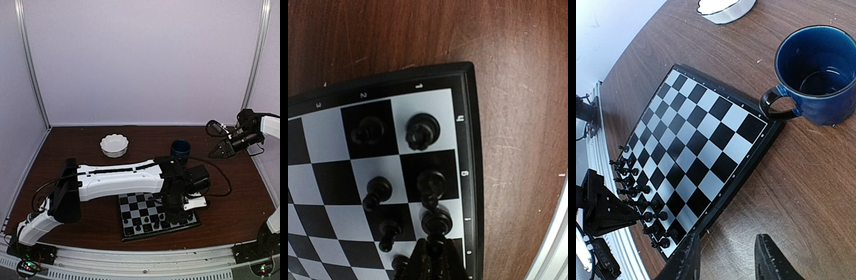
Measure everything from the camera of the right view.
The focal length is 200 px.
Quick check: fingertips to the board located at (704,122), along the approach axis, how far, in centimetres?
23 cm.
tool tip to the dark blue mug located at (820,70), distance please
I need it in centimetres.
23 cm.
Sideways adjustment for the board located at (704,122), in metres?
0.03 m left.
